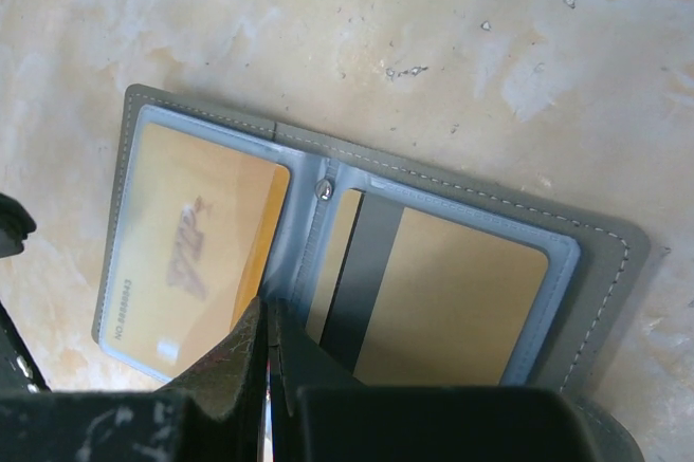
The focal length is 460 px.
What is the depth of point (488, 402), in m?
0.034
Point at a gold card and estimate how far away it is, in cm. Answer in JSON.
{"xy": [206, 191], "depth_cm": 15.5}
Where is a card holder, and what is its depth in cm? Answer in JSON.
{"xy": [424, 279], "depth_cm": 12.3}
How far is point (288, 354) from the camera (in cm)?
9.6
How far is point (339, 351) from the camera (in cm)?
13.7
